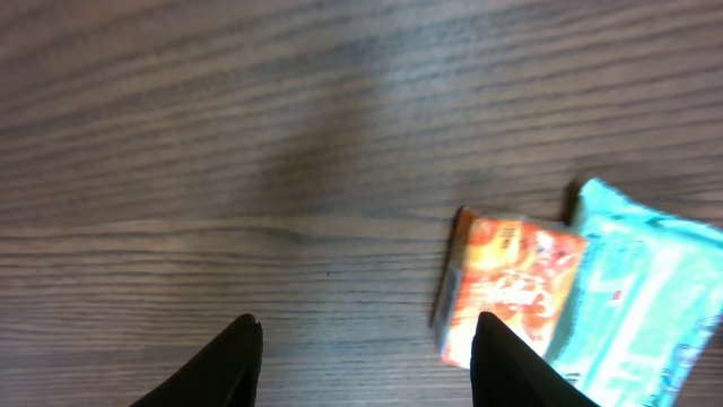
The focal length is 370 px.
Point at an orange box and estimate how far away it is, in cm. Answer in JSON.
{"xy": [513, 282], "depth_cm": 16.5}
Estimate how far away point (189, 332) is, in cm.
20.0
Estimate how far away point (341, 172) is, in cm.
17.8
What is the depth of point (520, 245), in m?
0.16
